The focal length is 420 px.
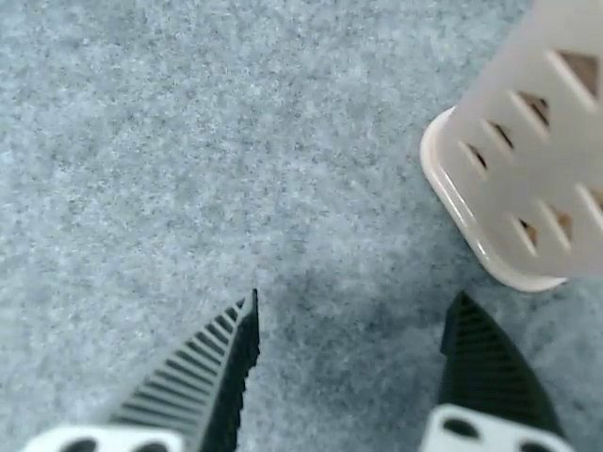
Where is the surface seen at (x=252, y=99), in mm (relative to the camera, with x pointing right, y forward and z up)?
(-16, 143, 44)

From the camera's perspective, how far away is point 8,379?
130 mm

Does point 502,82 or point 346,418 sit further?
point 346,418

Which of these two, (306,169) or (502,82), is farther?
(306,169)

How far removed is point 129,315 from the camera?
133 millimetres

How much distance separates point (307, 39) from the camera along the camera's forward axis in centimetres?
14.6

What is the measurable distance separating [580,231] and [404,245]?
52mm

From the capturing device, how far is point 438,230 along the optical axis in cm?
13.7

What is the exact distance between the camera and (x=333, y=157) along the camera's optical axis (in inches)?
5.52

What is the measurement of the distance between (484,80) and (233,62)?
0.274 feet

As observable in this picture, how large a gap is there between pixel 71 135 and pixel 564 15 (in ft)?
0.459

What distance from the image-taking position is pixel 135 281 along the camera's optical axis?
13.4cm

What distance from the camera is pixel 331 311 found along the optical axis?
5.24 inches

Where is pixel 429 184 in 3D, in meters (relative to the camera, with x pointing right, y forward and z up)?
(0.042, 0.139, 0.015)

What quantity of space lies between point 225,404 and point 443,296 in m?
0.077

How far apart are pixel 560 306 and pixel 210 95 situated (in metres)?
0.131

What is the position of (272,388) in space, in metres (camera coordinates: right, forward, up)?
(-0.008, 0.130, -0.049)

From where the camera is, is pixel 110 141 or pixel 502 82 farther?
pixel 110 141

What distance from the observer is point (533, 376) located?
86 millimetres

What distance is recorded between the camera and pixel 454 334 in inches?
3.98

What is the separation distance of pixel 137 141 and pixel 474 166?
0.106m
